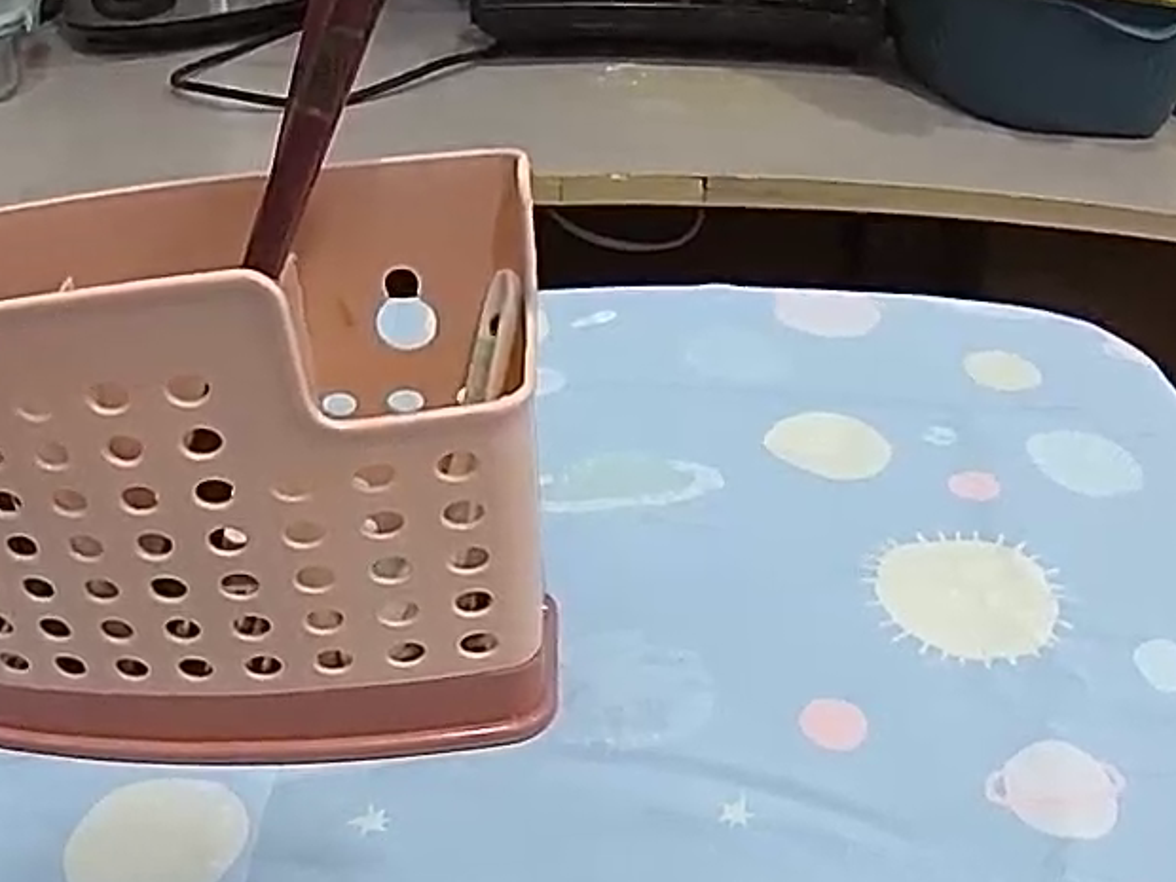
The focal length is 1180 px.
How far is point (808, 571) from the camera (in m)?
0.363
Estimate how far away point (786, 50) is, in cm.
69.5
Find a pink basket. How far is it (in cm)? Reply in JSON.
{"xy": [173, 514], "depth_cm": 27.3}
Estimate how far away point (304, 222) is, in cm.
28.5
